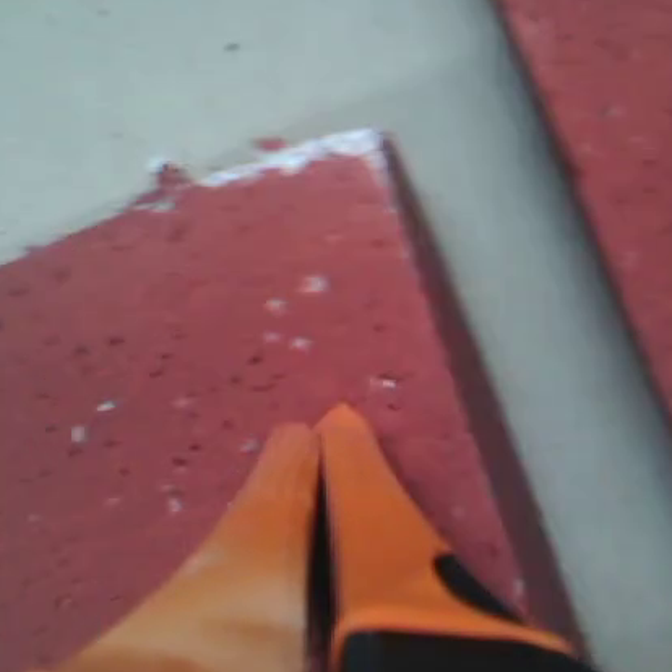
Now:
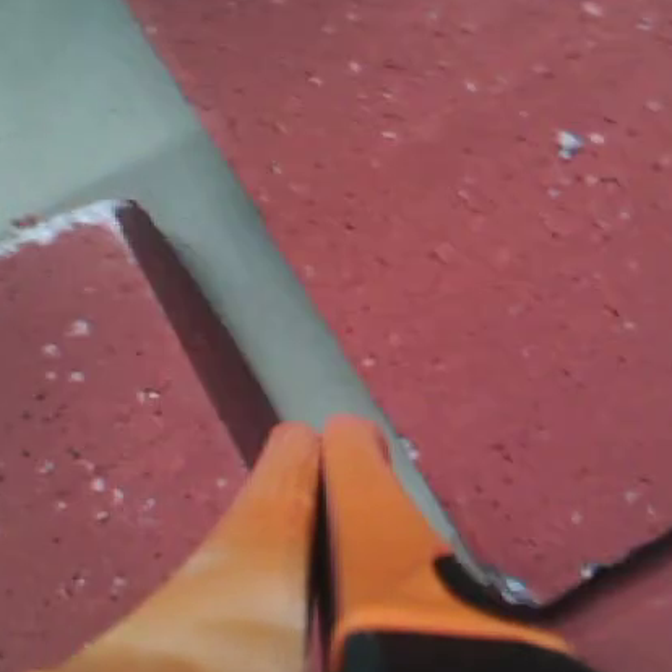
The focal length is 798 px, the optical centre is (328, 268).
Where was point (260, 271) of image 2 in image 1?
[520, 244]
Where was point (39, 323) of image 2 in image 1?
[267, 271]
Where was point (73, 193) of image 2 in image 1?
[312, 119]
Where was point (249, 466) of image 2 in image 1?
[498, 498]
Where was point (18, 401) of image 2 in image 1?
[230, 359]
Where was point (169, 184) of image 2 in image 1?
[425, 121]
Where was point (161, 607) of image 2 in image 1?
on the gripper
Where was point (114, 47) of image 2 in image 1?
out of view
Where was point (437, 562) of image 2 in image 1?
on the gripper
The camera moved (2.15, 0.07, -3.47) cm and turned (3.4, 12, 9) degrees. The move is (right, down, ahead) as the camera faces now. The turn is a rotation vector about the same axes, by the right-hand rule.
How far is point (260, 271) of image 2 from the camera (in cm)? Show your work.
Same point in image 1: (520, 244)
Lens distortion: small
Without the rotation = (520, 244) rotated by (-3.4, -12, -9) degrees = (348, 275)
Disparity in x = 348 - 260 = 88 px
Pixels from centre = 348 - 328 = 20 px
Depth = (focal length × move right - pixels from centre × move ahead) / disparity = (798 × 2.15 - 20 × (-3.47)) / 88 = (1715.7 - (-69.4)) / 88 = 1785.1 / 88 = 20.3 cm
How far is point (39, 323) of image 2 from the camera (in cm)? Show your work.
Same point in image 1: (267, 271)
Lens distortion: small
Without the rotation = (267, 271) rotated by (-3.4, -12, -9) degrees = (99, 343)
Disparity in x = 99 - 39 = 60 px
Pixels from centre = 99 - 328 = -229 px
Depth = (focal length × move right - pixels from centre × move ahead) / disparity = (798 × 2.15 - (-229) × (-3.47)) / 60 = (1715.7 - 794.63) / 60 = 921.07 / 60 = 15.4 cm
